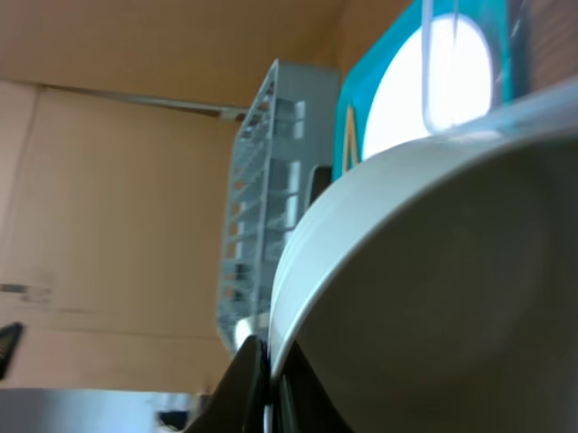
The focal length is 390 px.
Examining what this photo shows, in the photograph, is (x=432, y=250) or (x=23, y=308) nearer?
(x=432, y=250)

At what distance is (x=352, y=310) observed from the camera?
5.16 inches

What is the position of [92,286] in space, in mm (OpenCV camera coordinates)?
(-527, 188, 1016)

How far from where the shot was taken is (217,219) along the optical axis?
3.650 feet

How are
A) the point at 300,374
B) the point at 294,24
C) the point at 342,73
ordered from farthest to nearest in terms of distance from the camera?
the point at 294,24 > the point at 342,73 > the point at 300,374

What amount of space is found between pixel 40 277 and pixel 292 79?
2.794ft

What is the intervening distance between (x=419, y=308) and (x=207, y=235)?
1004 millimetres

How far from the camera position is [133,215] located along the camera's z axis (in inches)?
41.63

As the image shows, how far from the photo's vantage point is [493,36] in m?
0.277

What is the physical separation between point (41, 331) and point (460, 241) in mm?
1142

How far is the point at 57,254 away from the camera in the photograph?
100.2cm

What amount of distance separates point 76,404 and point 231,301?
140.8cm

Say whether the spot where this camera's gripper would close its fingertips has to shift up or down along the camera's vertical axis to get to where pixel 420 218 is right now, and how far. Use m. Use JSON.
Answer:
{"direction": "up", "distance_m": 0.034}

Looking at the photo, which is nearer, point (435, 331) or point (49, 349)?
point (435, 331)

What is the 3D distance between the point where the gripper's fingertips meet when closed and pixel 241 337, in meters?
0.508

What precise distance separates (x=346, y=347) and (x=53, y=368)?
1.108 metres

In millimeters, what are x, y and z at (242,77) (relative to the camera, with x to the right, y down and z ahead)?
(-108, -322, 898)

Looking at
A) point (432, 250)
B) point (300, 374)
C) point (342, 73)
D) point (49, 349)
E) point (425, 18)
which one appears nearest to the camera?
point (300, 374)

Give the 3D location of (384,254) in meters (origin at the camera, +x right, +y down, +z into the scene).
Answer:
(0.030, 0.012, 0.126)

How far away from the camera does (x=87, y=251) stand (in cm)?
102.1

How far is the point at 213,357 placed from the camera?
3.529ft

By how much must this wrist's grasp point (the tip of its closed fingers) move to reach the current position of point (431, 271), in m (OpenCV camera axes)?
(0.053, -0.016, 0.039)

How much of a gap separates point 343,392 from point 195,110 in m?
1.057

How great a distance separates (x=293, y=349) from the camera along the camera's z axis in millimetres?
83

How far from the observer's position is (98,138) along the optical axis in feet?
3.452

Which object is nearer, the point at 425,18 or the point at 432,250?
the point at 432,250

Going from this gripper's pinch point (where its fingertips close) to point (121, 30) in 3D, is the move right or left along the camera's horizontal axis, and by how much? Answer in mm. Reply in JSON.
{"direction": "left", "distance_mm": 326}
